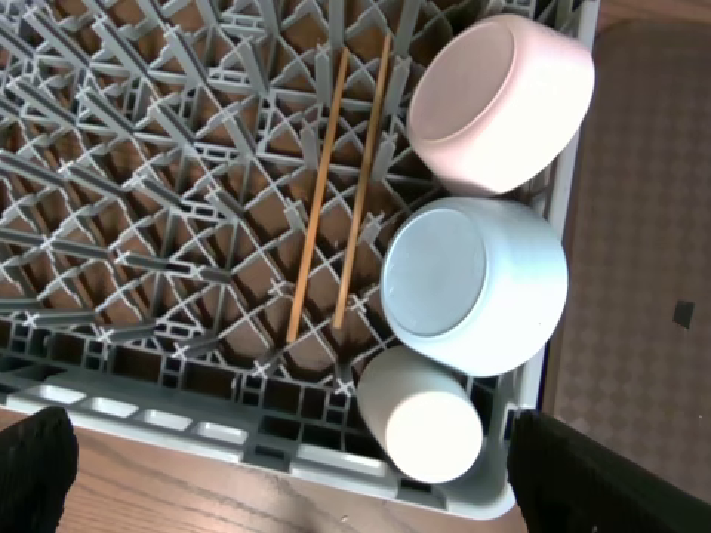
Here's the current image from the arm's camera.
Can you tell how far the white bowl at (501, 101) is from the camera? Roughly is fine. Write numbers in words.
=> twenty-seven centimetres
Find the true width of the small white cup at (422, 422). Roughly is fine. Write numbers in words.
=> six centimetres
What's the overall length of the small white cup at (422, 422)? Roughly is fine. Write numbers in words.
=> ten centimetres
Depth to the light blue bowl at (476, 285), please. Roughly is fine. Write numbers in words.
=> twenty-seven centimetres
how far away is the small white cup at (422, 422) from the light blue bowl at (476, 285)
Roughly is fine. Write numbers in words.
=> nine centimetres
